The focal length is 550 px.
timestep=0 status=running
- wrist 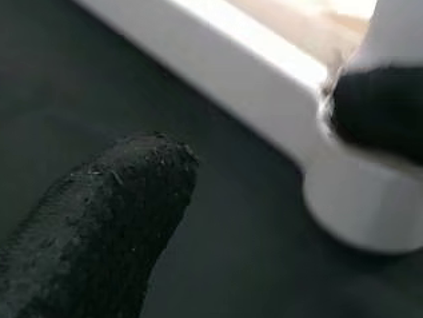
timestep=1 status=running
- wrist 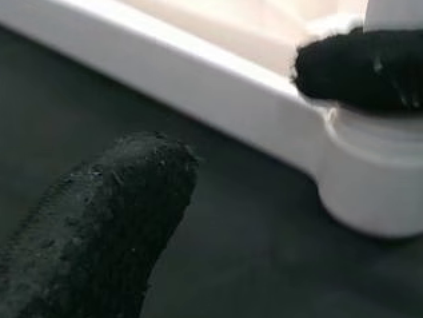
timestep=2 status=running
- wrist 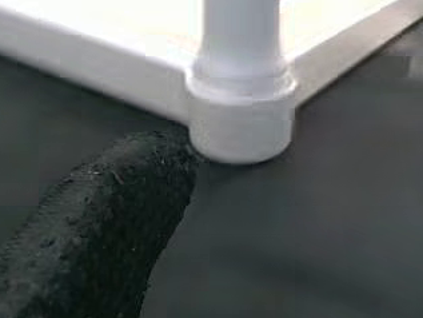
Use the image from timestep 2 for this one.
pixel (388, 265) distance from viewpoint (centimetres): 24.2
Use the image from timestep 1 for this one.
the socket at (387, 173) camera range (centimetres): 23.7
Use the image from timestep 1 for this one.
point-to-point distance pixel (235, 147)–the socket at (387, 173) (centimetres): 9.5
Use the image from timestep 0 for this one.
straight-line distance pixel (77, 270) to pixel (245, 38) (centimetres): 19.5
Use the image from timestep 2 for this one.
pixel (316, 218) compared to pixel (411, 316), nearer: pixel (411, 316)
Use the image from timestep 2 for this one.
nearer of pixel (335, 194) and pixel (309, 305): pixel (309, 305)
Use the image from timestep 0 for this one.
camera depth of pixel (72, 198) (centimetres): 7.5
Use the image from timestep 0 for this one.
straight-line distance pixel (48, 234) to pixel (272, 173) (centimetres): 18.7
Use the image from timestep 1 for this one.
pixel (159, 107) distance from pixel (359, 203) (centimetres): 14.8
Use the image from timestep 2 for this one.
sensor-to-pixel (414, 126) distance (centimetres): 35.5
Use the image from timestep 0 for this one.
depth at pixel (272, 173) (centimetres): 25.1
